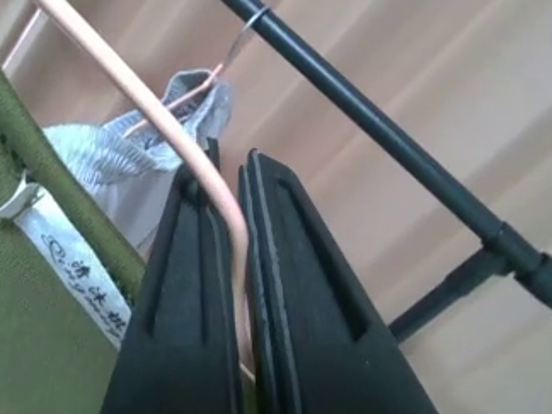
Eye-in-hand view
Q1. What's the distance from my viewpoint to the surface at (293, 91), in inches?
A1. 27.2 in.

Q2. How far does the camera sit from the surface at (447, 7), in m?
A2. 0.622 m.

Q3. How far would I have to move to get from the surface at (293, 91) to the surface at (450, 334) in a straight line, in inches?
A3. 15.1 in.

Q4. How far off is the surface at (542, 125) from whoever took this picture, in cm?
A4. 65.3 cm.

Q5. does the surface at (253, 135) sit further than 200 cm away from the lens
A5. No.

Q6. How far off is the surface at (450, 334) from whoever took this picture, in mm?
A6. 778 mm.

